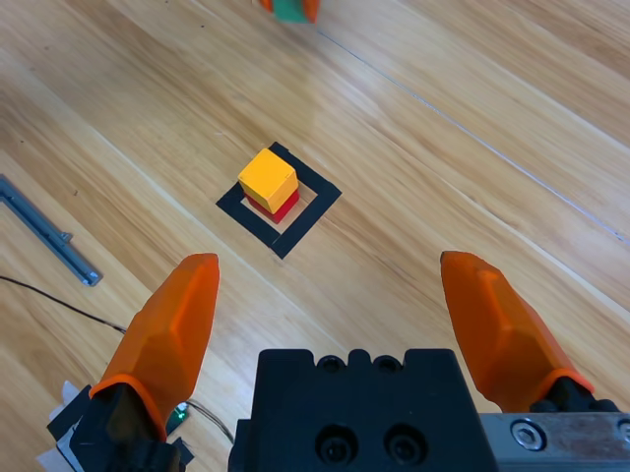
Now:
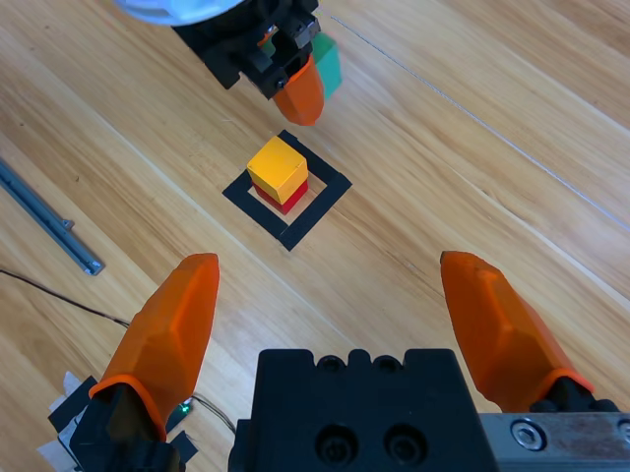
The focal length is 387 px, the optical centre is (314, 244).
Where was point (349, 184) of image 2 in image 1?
[339, 193]
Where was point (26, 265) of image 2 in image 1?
[26, 278]
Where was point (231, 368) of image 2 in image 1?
[226, 374]
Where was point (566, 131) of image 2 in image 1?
[549, 137]
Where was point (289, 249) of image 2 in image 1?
[282, 257]
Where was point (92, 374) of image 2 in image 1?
[89, 383]
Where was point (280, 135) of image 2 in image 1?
[270, 147]
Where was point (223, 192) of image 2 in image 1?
[217, 203]
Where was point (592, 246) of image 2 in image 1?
[577, 248]
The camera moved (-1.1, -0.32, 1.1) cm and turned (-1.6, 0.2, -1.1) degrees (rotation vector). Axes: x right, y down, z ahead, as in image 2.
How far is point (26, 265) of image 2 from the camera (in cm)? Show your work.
Match in image 1: (26, 278)
Lens distortion: small
Without the rotation = (26, 278) rotated by (1.6, -0.2, 1.1) degrees = (24, 262)
Parallax in y = 262 − 265 = -3 px, too small to triangulate
Depth by eye ≈ 41.2 cm
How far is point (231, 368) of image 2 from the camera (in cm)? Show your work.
Match in image 1: (226, 374)
Lens distortion: small
Without the rotation = (226, 374) rotated by (1.6, -0.2, 1.1) degrees = (223, 360)
Parallax in x = 223 − 231 = -8 px, too small to triangulate
Depth by eye ≈ 38.5 cm
